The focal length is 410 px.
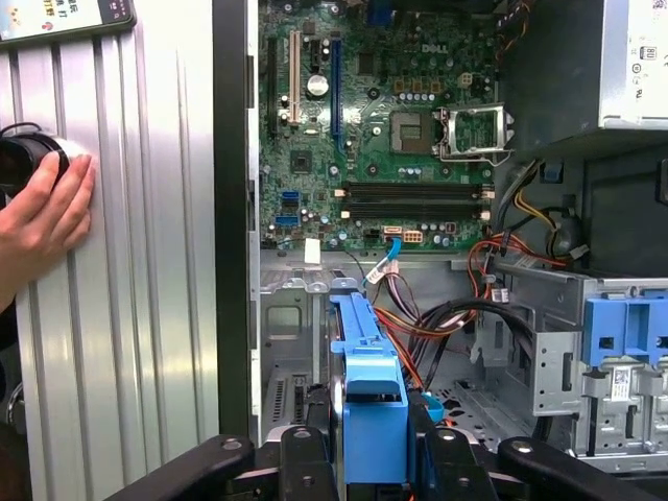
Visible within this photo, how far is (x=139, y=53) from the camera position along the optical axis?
1.331 ft

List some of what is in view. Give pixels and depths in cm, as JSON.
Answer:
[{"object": "blue rail", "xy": [364, 387], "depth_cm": 13.2}]

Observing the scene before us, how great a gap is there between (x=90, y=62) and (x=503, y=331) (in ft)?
1.580

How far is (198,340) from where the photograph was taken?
428 mm

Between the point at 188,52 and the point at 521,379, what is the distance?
1.469ft

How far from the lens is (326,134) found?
15.99 inches

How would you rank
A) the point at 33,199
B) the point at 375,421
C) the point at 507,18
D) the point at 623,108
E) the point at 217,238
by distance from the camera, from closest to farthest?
the point at 375,421
the point at 217,238
the point at 623,108
the point at 33,199
the point at 507,18

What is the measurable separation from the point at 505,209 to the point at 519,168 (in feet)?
0.172

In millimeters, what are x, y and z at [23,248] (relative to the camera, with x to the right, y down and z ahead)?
(-276, -6, 362)

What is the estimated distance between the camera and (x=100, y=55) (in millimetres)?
404

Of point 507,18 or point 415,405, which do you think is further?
point 507,18

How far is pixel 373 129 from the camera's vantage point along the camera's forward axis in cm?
40.8

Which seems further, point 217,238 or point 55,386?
point 55,386

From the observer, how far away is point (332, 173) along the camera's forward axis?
409 mm

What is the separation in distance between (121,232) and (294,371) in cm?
22.7

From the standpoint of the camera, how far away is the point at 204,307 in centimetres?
42.6

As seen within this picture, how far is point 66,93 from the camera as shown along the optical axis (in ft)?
1.323

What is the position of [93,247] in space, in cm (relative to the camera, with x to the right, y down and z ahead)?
(-24.4, -0.8, 41.5)
